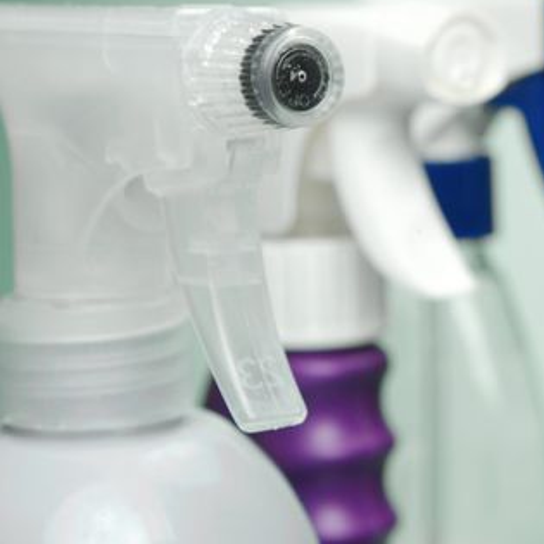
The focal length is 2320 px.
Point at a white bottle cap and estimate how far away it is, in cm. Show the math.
Pixel: (323, 292)
Edges: (265, 242), (375, 339)
Apparent span = sqrt((375 - 265)^2 + (339 - 242)^2) = 147 px
Physical span ≈ 3.7 cm
Depth = focal length * physical span / apparent span = 2320 * 3.7 / 147 = 58.4 cm
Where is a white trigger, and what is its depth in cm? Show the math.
Pixel: (394, 206)
Edges: (344, 113), (444, 296)
Apparent span = sqrt((444 - 344)^2 + (296 - 113)^2) = 209 px
Physical span ≈ 5.2 cm
Depth = focal length * physical span / apparent span = 2320 * 5.2 / 209 = 57.7 cm
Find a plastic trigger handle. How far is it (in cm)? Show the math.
Pixel: (234, 292)
Edges: (234, 147), (261, 427)
Apparent span = sqrt((261 - 234)^2 + (427 - 147)^2) = 281 px
Physical span ≈ 5.9 cm
Depth = focal length * physical span / apparent span = 2320 * 5.9 / 281 = 48.7 cm
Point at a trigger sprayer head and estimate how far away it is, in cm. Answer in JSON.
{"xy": [534, 107], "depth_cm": 60.8}
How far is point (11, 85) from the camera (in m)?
0.500
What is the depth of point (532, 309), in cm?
75.7
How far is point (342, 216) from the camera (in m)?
0.603
